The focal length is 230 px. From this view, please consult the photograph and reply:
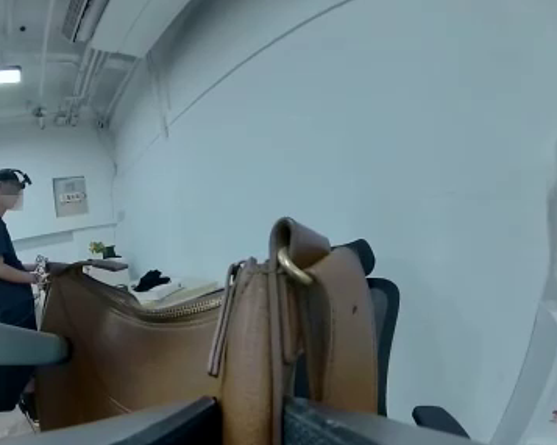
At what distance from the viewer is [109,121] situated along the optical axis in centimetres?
288.3

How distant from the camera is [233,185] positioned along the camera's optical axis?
57.45 inches

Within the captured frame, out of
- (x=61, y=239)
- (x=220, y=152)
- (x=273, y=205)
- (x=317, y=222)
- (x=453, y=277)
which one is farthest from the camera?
(x=61, y=239)

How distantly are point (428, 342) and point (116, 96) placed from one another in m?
3.667

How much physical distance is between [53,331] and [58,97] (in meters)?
3.396

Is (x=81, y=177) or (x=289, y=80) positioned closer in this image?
(x=289, y=80)

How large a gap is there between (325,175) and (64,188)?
3.285 metres

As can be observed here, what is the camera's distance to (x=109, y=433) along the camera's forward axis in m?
0.043

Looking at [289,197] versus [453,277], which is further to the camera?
[289,197]

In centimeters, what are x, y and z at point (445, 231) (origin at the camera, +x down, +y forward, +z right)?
(0.7, 79.2, 60.5)

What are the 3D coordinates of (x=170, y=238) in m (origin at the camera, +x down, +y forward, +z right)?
(0.113, 2.014, -0.973)

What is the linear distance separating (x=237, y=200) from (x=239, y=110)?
543 millimetres

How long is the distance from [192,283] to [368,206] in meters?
1.247

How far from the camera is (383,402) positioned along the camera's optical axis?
0.554m

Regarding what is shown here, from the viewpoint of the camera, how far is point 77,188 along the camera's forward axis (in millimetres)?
2578

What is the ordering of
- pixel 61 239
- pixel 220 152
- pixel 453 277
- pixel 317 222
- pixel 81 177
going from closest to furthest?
pixel 453 277
pixel 317 222
pixel 220 152
pixel 61 239
pixel 81 177

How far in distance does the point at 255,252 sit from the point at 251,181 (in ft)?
1.327

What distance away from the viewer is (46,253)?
2164 mm

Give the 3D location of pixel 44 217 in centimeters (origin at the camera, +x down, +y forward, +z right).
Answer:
(-25.3, 220.6, -292.4)

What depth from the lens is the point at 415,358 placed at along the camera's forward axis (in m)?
0.822

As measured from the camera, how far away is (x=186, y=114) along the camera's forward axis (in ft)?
5.706

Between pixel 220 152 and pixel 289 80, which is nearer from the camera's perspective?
pixel 289 80

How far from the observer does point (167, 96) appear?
75.79 inches
